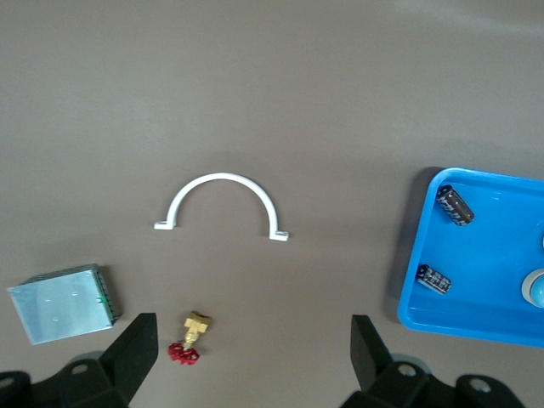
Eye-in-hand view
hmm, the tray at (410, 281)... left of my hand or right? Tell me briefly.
The answer is right.
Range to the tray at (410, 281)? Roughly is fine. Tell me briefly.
The camera is 504 millimetres from the tray at (410, 281).
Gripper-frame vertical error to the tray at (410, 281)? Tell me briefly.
You'd move 81 millimetres down.
